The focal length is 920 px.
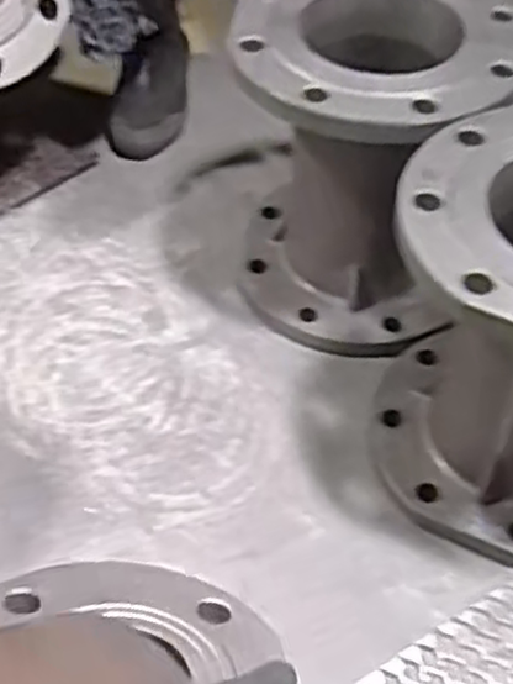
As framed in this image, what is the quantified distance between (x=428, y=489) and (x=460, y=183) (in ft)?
0.940

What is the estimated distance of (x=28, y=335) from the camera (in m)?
1.051

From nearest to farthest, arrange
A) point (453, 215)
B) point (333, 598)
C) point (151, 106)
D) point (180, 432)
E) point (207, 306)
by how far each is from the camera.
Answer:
point (453, 215) < point (333, 598) < point (180, 432) < point (207, 306) < point (151, 106)

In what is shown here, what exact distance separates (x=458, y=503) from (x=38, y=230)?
24.37 inches

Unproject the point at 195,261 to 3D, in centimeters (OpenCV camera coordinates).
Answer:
(-7.1, -9.4, 110.7)

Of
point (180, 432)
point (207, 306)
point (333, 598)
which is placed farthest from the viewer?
point (207, 306)

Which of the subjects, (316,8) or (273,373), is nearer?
(316,8)

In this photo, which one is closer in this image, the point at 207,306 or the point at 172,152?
the point at 207,306

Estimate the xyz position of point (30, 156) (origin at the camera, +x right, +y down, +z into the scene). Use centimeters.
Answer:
(-29.2, -23.9, 124.0)

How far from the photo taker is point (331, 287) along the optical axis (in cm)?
100.9

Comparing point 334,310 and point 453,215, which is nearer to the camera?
point 453,215

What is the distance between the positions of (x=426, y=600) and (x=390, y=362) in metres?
0.262

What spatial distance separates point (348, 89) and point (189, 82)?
532 millimetres

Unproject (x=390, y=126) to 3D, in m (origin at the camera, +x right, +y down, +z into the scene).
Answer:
(0.112, -0.178, 0.777)

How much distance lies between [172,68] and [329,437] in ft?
1.788

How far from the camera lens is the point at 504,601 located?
0.796 m

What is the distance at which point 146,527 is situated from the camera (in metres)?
0.870

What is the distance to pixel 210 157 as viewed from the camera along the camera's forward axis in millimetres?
1220

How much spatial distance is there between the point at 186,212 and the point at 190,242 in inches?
2.10

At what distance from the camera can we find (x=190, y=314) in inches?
41.08

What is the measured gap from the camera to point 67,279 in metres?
1.093

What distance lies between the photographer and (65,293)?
1.080m

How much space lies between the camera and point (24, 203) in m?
1.176
